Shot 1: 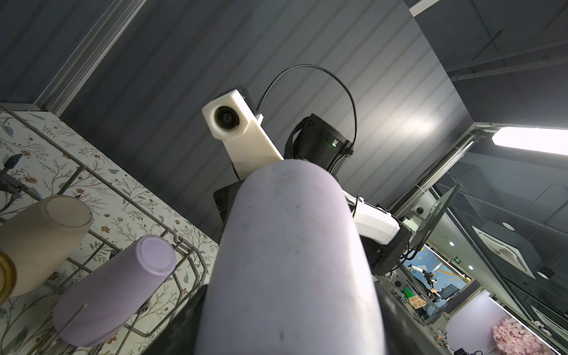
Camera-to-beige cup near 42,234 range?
25 centimetres.
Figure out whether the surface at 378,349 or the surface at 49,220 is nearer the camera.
The surface at 378,349.
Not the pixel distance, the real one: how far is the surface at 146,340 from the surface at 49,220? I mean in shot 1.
25 centimetres.
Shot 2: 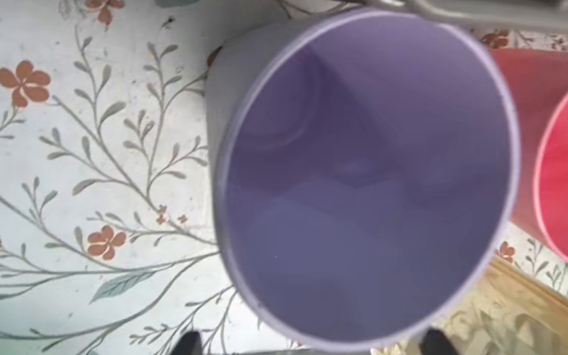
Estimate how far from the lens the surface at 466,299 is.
19 centimetres.
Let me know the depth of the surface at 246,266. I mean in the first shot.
7 centimetres.
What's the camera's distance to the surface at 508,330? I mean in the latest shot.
17 centimetres.
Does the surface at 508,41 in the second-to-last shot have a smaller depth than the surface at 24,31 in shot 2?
No.
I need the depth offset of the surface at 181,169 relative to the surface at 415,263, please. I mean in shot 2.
9 centimetres.
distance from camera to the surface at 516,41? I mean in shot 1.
215 centimetres.
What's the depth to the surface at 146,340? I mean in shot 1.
38 centimetres.
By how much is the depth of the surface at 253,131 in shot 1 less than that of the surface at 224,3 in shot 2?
3 centimetres.
